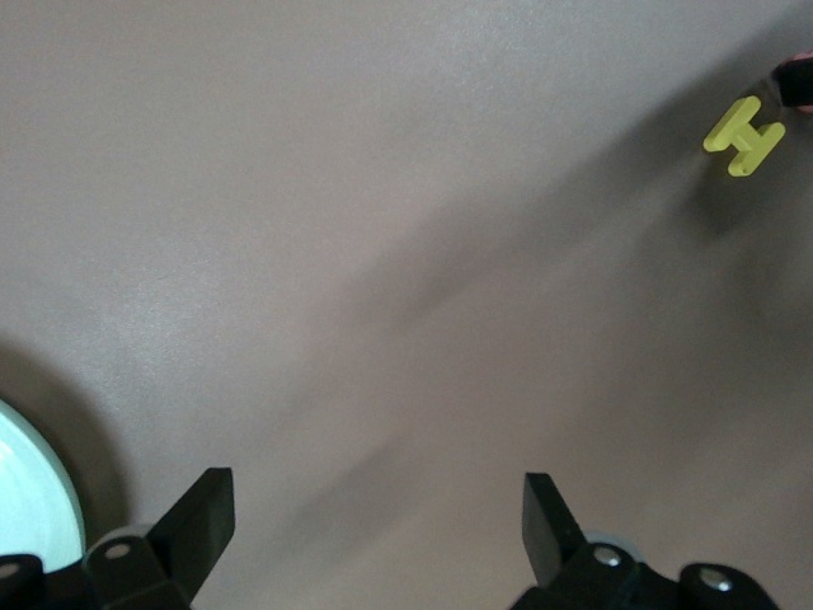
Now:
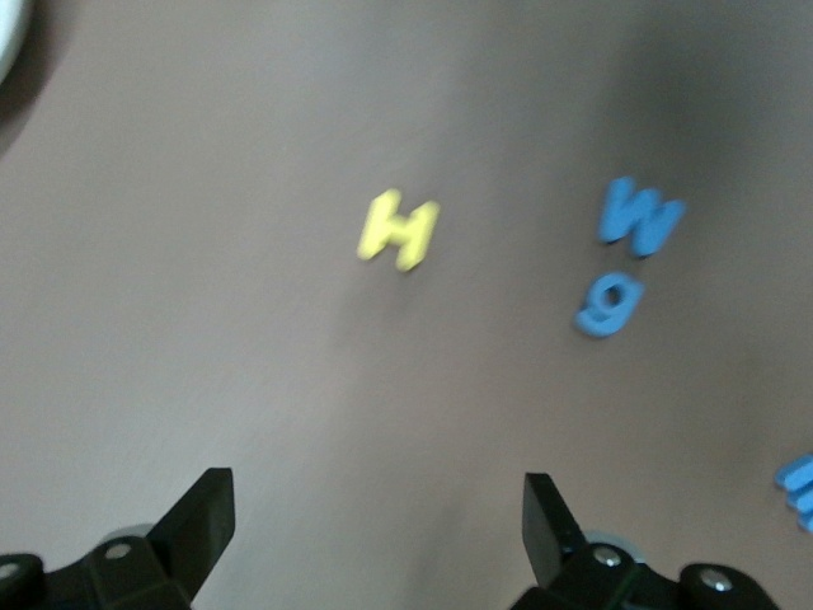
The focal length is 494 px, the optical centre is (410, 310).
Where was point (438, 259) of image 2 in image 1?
[756, 181]
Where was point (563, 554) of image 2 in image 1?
on the gripper
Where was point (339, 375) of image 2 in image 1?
[632, 249]
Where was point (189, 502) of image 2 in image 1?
on the gripper
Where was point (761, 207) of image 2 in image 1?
out of view
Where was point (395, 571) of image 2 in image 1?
[597, 436]
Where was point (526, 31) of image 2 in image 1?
out of view
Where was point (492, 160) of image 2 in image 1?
out of view
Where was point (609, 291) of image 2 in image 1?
out of view
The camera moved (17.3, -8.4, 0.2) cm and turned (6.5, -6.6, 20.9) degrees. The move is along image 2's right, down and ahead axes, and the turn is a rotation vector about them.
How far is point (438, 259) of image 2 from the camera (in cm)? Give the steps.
Same point in image 1: (756, 181)
Lens distortion: small
With the camera's turn undone = (756, 181) rotated by (-6.5, 6.6, -20.9) degrees = (767, 101)
Disparity in x = 767 - 438 = 329 px
Pixels from centre = 767 - 410 = 357 px
Depth = (focal length * move right - pixels from centre * move ahead) / disparity = (494 * 17.3 - 357 * 0.2) / 329 = (8546.2 - 71.4) / 329 = 8474.8 / 329 = 25.8 cm
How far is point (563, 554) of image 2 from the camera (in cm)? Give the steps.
Same point in image 1: it moves with the camera, so can't triangulate
Depth: about 11.4 cm
